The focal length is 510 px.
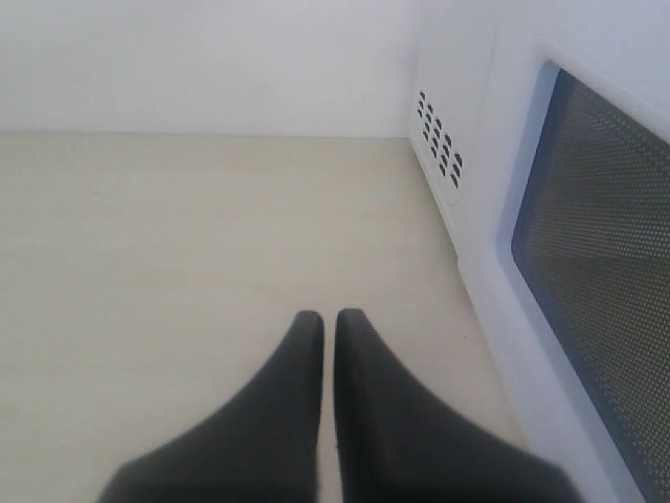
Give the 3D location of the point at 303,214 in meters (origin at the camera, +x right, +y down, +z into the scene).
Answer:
(-0.029, -0.014, 0.500)

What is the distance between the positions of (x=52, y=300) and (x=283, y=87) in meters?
0.342

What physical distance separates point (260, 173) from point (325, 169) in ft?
0.238

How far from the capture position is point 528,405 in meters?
0.302

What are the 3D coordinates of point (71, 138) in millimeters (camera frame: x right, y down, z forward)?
(-319, -109, 635)

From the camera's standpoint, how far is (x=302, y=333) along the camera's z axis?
103 millimetres

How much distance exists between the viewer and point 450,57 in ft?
1.503

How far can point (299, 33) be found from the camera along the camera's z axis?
570mm

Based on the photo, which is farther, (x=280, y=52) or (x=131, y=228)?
(x=280, y=52)

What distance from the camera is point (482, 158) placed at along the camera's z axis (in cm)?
37.6

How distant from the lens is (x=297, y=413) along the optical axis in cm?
7.2

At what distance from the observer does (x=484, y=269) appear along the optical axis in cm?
37.4

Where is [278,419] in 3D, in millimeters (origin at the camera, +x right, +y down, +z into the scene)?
(-7, 26, 70)

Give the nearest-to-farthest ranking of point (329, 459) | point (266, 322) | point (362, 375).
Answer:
1. point (362, 375)
2. point (329, 459)
3. point (266, 322)

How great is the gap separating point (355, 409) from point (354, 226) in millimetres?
406

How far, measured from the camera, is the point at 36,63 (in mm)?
585

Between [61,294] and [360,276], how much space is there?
0.761 feet

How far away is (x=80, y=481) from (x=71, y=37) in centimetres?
47.7

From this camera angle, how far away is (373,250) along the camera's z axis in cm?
45.1

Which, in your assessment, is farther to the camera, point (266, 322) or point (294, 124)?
point (294, 124)

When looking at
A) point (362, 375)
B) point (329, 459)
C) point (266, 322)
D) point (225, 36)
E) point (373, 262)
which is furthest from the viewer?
point (225, 36)

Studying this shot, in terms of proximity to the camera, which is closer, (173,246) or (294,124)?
(173,246)

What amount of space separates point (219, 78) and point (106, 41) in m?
0.125
